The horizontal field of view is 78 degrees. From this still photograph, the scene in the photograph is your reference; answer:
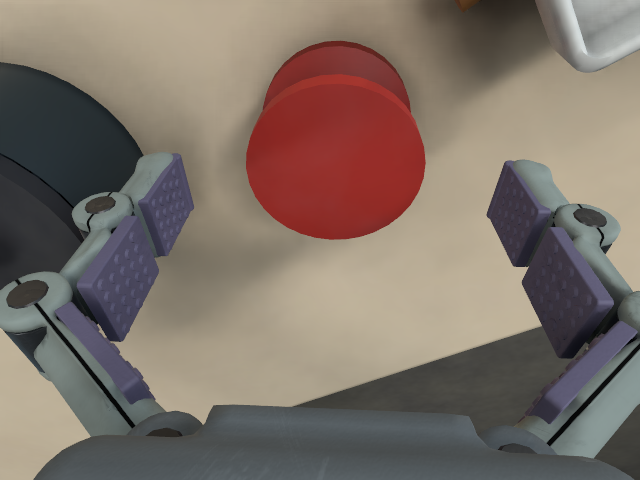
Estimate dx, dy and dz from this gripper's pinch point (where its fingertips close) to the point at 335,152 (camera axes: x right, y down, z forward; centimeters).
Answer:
(-0.1, -1.3, 1.1)

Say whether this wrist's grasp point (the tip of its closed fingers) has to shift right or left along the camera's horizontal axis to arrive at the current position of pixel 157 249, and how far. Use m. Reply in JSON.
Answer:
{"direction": "left", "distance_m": 0.058}

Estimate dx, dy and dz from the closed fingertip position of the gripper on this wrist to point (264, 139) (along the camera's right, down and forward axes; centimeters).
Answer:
(-2.8, -1.8, 0.9)

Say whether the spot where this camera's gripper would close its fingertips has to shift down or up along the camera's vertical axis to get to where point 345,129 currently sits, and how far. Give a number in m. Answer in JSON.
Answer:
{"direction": "up", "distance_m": 0.020}

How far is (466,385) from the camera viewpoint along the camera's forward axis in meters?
1.806

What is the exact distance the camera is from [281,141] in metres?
0.148

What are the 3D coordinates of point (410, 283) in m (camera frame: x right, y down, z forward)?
(0.062, 0.030, 0.270)

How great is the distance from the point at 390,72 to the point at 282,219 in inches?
3.08

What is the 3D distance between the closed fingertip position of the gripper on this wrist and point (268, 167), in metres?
0.033

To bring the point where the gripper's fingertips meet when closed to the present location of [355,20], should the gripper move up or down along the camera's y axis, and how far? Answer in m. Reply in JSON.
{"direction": "up", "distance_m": 0.071}

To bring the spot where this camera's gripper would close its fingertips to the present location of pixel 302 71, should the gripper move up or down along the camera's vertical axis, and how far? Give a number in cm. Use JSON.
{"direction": "up", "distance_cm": 5.2}

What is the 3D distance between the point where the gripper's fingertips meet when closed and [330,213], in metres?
0.032

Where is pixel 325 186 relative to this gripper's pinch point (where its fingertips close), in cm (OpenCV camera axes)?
(-0.5, -0.2, 2.2)

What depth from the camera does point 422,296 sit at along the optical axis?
278mm

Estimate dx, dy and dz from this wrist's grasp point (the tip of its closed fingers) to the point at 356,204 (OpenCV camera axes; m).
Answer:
(0.008, 0.005, 0.027)

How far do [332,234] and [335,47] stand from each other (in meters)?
0.078

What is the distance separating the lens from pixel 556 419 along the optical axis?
2.77 inches

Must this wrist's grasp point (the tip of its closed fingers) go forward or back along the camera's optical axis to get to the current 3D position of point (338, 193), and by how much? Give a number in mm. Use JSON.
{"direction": "forward", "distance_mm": 24}

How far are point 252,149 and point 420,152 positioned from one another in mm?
63

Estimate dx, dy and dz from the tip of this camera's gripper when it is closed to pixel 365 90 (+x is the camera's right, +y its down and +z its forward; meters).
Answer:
(0.009, -0.031, -0.005)
